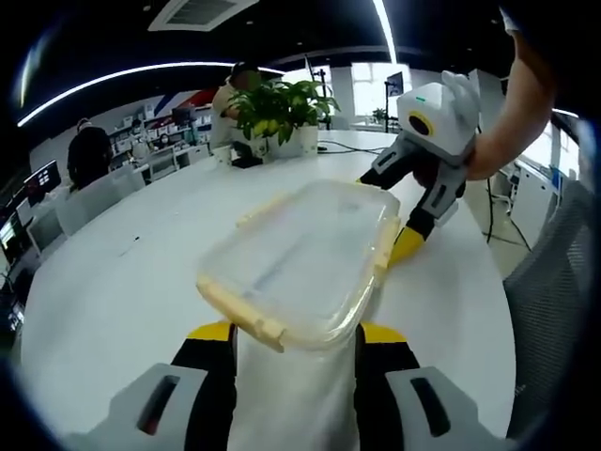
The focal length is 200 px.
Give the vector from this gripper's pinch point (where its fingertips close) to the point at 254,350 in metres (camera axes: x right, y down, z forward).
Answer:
(-0.032, 0.043, 0.011)

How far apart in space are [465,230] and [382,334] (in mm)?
273

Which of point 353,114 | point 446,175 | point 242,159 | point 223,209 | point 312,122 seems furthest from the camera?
point 353,114

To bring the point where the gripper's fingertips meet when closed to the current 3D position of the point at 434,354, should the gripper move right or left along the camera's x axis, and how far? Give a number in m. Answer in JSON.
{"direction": "right", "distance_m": 0.111}

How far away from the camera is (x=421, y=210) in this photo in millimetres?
162

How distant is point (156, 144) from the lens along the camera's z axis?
3.363 m

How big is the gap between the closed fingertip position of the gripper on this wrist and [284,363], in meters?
0.047

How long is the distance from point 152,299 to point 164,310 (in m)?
0.031

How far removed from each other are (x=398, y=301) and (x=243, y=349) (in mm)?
142

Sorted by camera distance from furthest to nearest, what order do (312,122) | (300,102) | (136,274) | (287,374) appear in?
1. (312,122)
2. (300,102)
3. (136,274)
4. (287,374)

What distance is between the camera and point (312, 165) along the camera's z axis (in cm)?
55.6

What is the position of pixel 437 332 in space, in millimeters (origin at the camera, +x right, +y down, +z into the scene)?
(120, 85, 123)

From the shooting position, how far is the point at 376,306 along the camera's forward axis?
0.523 feet

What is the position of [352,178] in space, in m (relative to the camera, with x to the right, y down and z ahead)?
(0.128, -0.126, 0.437)

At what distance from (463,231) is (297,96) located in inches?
23.90

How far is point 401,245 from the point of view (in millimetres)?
170

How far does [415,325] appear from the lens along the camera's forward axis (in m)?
0.135

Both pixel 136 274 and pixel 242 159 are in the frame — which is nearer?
pixel 136 274

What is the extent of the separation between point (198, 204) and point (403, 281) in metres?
0.413

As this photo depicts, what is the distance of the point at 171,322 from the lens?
0.155m

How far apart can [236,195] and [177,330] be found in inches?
12.56

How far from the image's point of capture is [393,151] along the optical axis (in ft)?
0.644

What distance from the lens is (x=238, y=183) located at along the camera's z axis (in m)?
0.487

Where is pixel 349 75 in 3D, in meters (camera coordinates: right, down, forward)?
(1.473, -4.424, 4.135)

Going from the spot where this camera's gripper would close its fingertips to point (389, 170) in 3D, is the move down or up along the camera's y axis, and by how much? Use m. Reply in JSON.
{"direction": "up", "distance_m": 0.121}

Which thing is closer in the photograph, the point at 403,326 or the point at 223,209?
the point at 403,326

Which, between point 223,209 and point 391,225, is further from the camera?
point 223,209
